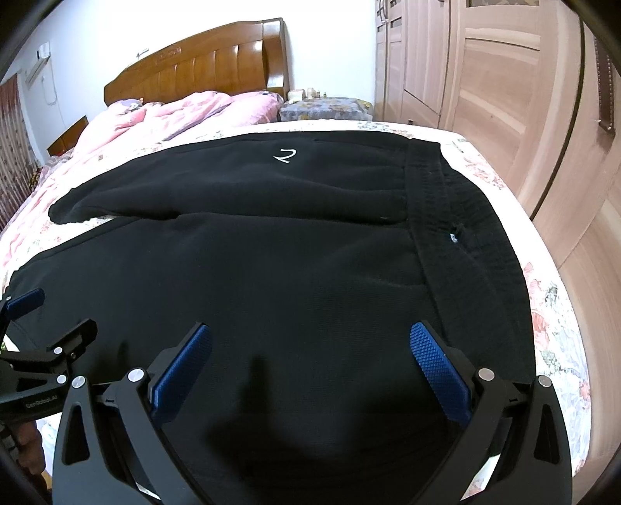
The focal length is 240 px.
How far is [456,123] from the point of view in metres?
0.414

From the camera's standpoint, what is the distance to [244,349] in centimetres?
13.1

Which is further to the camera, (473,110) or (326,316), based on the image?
(473,110)

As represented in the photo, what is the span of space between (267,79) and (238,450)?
5.841 feet

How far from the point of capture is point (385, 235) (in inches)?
6.98

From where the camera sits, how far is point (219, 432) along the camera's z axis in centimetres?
9.8

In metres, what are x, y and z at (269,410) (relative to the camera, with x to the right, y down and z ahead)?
(-0.023, 0.082, 0.107)

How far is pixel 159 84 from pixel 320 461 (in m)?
2.196

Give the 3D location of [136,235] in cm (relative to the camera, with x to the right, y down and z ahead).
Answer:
(-19.2, -2.2, 20.9)

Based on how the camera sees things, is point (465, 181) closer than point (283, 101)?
Yes

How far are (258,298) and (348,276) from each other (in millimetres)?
61

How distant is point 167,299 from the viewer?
156mm

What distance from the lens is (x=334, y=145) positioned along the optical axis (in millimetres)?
297

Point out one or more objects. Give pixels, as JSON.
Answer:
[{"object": "bed", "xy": [551, 323]}, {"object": "wardrobe", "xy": [505, 78]}]

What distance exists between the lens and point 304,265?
0.164m

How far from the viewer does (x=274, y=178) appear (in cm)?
21.6

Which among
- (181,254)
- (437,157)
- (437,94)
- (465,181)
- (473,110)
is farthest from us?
(437,94)

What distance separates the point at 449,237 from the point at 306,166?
17.8 centimetres
